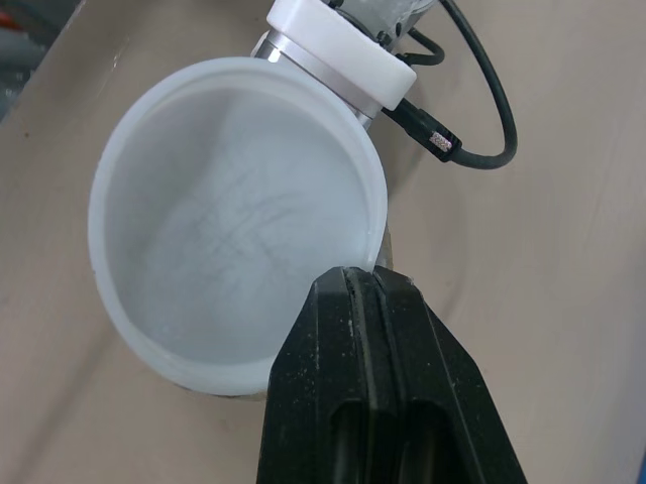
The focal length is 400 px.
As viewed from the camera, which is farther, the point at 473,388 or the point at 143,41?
the point at 143,41

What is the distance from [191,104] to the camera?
95mm

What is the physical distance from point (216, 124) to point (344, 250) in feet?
0.152

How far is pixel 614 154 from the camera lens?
1.112 ft

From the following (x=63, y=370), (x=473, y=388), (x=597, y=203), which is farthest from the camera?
(x=597, y=203)

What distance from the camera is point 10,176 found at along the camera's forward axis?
18.9cm

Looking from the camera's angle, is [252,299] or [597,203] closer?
[252,299]

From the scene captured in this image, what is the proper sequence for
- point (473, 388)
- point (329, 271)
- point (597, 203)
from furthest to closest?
point (597, 203), point (329, 271), point (473, 388)

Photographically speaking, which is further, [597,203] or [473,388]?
[597,203]

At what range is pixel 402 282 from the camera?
80 mm

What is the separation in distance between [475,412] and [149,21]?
0.799ft

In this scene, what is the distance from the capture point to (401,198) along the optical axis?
25.9 centimetres

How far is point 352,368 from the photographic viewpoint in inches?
2.38

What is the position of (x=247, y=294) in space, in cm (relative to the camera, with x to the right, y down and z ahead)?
(-2.1, 1.4, 10.8)

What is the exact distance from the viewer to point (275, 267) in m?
0.109

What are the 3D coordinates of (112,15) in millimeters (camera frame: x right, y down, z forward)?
(-113, -121, 207)

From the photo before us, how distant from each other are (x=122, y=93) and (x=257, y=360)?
178 millimetres

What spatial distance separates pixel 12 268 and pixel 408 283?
0.656 ft

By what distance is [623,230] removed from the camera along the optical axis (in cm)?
33.8

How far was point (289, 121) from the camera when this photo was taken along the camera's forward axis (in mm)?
101

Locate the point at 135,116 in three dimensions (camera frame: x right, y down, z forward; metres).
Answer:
(-0.044, -0.029, 0.090)

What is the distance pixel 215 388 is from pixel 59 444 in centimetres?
15.8
